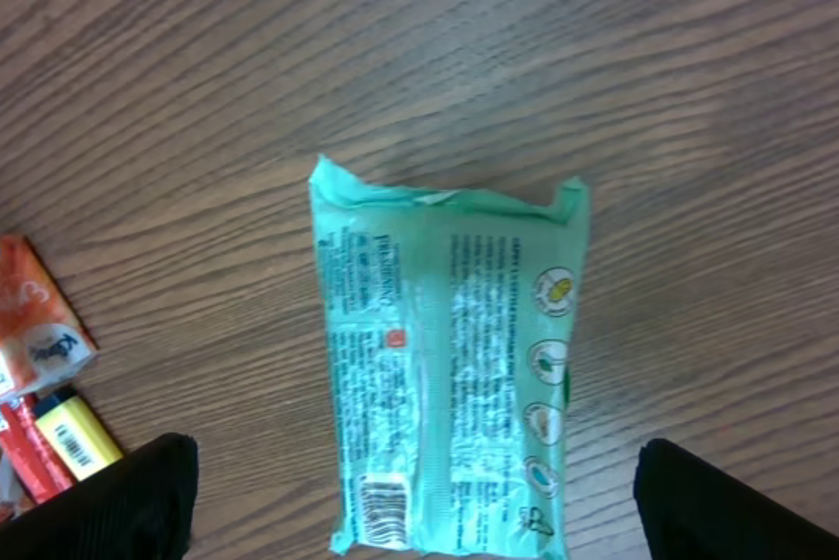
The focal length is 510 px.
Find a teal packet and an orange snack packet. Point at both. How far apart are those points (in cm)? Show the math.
Teal packet: at (449, 265), depth ≈ 13.1 cm
Orange snack packet: at (8, 332), depth ≈ 23.1 cm
Difference in the image plane ≈ 20.0 cm
Depth difference = 23.1 - 13.1 = 10.0 cm
Total distance = √(difference in the image plane² + depth difference²) = √(20.0² + 10.0²) = 22.4 cm
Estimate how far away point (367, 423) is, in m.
0.146
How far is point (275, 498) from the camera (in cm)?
28.1
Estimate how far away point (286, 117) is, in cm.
23.6
